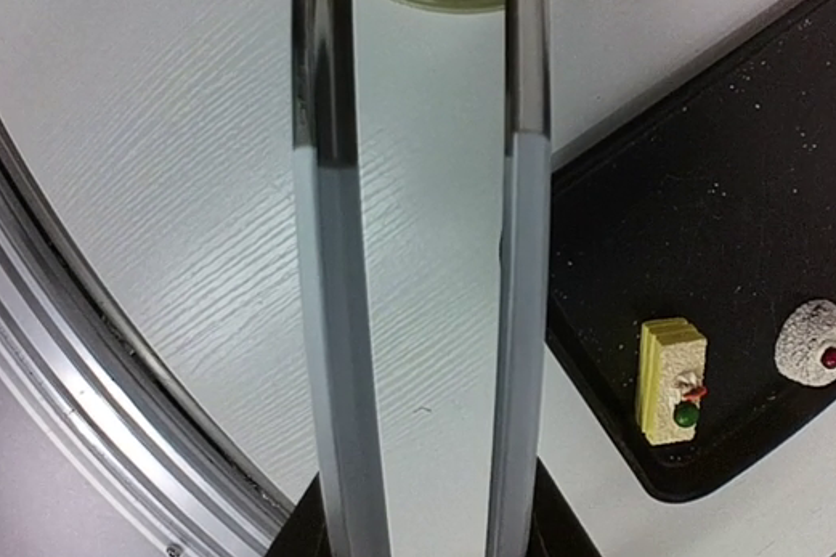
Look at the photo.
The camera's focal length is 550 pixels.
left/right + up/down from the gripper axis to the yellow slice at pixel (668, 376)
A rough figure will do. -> 12cm right, then 11cm down.
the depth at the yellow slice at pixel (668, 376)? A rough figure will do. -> 26cm.
